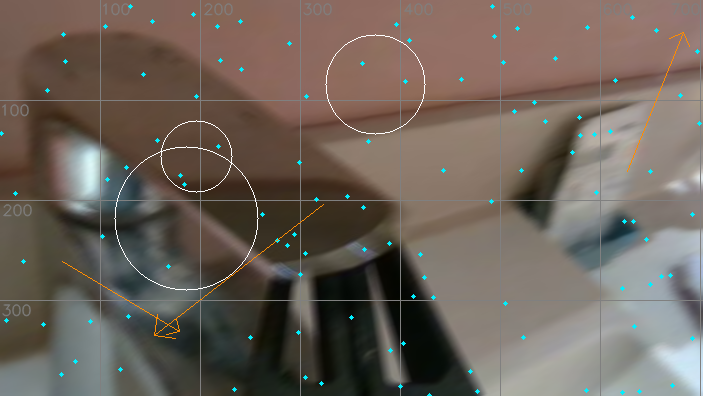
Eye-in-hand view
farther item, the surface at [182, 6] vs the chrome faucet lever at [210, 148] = The surface at [182, 6].
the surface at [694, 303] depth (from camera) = 18.6 inches.
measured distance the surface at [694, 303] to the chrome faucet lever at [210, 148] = 18.8 inches.
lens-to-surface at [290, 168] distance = 4.1 inches.
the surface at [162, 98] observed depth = 4.6 inches.
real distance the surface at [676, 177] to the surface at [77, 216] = 23.7 inches.
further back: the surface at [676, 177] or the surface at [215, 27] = The surface at [676, 177].
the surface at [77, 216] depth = 5.1 inches.
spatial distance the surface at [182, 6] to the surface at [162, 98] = 4.2 inches.
